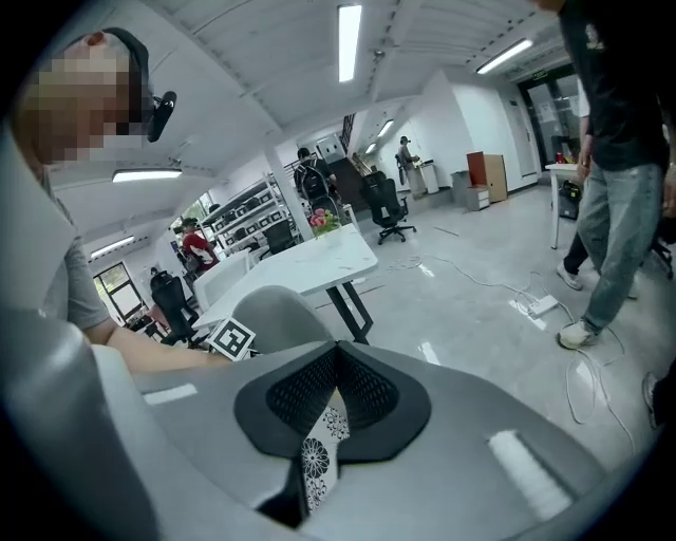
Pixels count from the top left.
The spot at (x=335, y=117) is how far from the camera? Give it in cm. 268.9
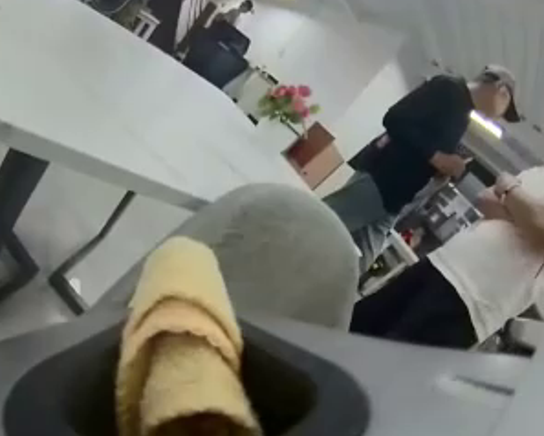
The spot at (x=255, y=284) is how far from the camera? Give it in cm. 25.6
